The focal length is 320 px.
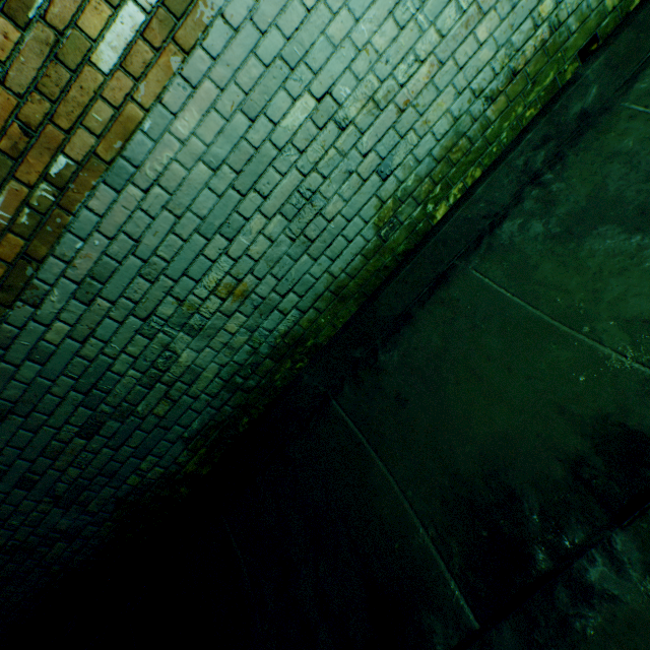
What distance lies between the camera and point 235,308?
2.04 metres

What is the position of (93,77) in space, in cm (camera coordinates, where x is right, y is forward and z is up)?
(-102, 143, 109)

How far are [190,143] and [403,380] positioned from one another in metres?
1.79

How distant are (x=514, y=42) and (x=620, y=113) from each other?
748mm

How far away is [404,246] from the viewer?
2.17m

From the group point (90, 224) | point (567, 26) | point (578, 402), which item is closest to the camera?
point (578, 402)

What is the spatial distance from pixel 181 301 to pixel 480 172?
6.73ft

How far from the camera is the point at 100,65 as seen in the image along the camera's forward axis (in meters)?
1.42

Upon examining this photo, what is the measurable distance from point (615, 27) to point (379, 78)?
153cm

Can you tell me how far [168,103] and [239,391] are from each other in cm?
171

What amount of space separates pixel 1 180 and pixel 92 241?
0.41m

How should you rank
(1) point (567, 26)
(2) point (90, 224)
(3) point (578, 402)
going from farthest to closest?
(1) point (567, 26) > (2) point (90, 224) > (3) point (578, 402)

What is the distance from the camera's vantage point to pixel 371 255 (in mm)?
2135

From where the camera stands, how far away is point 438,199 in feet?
6.88

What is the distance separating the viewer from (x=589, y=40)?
1931mm

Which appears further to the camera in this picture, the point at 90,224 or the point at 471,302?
the point at 471,302

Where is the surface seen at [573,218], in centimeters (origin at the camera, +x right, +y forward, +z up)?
(142, 186, 61)

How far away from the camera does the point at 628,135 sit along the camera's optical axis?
72.6 inches

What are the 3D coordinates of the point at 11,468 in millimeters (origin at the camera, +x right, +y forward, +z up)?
(-2022, 2098, -928)

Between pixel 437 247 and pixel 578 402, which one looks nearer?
pixel 578 402

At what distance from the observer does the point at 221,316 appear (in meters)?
2.04

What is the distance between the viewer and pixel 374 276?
2.21 metres

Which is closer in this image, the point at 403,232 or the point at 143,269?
the point at 143,269
